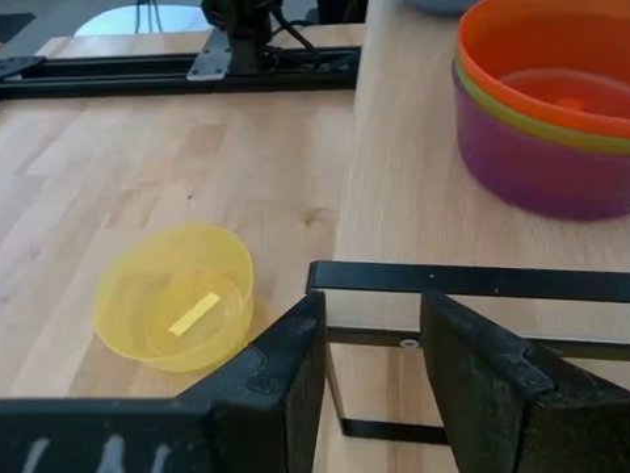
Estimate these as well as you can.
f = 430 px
**Tell me the distance from the viewpoint to the black frame rail at (529, 283).**
Around 13.1 centimetres

**What is the depth value of the pale shelf board at (411, 197)?**
Around 20.3 centimetres

**What distance is the spot at pixel (433, 405) from the camera at?**
Around 28.1 centimetres

**Is it more than 34 centimetres from the camera to the spot at pixel (512, 259)? Yes or no?**
No

**Do you think the spot at pixel (160, 24) or the spot at pixel (181, 233) is closer to the camera?**
The spot at pixel (181, 233)

